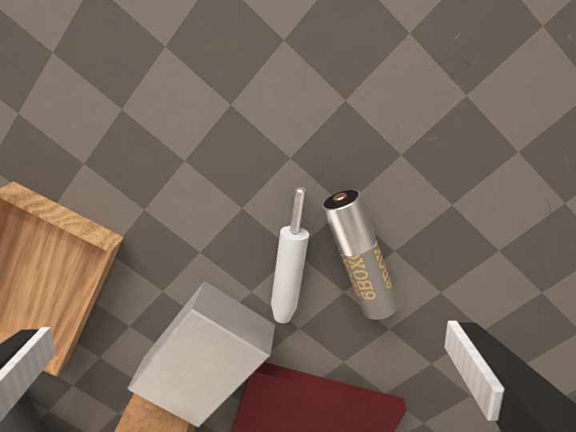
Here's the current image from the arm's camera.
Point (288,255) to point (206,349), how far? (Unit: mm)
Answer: 52 mm
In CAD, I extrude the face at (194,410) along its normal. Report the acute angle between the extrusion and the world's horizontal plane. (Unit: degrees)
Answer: 90°
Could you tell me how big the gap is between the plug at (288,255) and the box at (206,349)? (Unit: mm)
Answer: 7 mm
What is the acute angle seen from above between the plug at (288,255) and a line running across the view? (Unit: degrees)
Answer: 83°
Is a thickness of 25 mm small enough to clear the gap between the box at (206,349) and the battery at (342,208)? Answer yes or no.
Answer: yes
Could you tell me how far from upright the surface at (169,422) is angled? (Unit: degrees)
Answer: 0°
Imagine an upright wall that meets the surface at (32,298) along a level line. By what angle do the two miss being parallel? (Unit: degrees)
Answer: 90°
